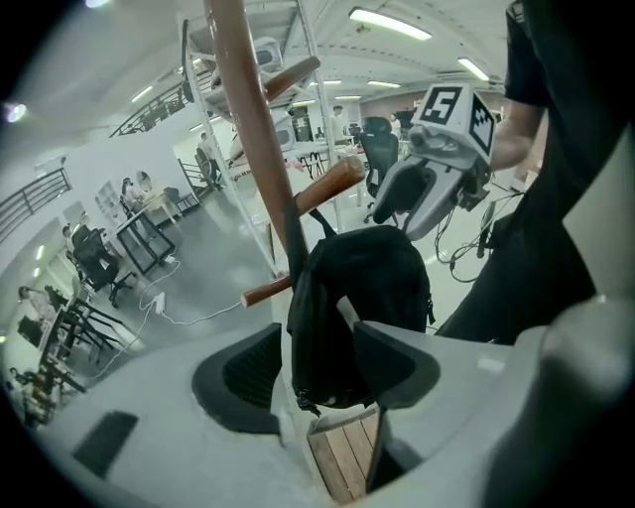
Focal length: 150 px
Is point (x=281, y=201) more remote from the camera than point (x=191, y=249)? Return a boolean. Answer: false
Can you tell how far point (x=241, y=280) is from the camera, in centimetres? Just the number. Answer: 111.5
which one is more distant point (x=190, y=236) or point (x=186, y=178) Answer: point (x=186, y=178)
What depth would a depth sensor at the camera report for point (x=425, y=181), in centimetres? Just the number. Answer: 17.0
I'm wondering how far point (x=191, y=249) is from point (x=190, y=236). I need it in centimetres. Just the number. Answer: 51.1
